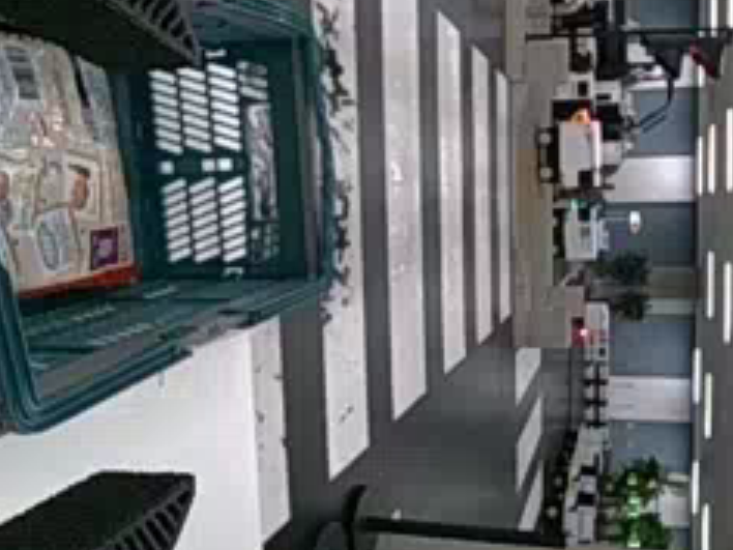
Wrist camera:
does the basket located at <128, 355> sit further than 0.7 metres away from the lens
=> No.
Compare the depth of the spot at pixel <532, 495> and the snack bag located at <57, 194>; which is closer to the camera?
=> snack bag located at <57, 194>
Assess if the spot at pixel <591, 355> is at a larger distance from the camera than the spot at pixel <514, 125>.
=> Yes.
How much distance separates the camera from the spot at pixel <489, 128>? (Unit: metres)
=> 5.40
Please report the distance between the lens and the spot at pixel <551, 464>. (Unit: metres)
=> 9.75
